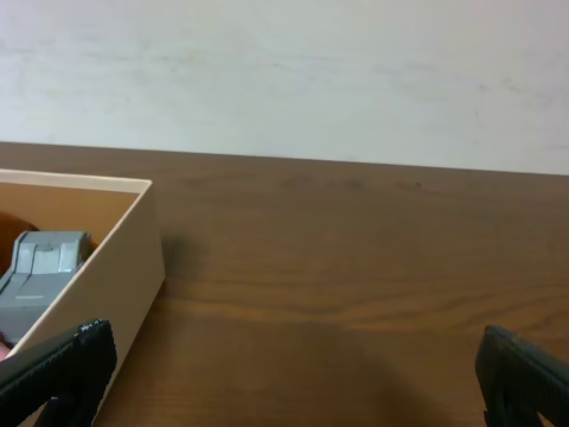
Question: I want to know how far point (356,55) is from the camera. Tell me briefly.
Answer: Looking through the camera, point (356,55) is about 53.5 cm away.

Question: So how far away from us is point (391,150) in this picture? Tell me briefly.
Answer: In this image, the depth of point (391,150) is roughly 60.8 cm.

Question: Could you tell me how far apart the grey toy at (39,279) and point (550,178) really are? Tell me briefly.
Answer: The straight-line distance between the grey toy at (39,279) and point (550,178) is 70.0 cm.

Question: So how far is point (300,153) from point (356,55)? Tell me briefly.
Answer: The 3D distance between point (300,153) and point (356,55) comes to 16.7 cm.

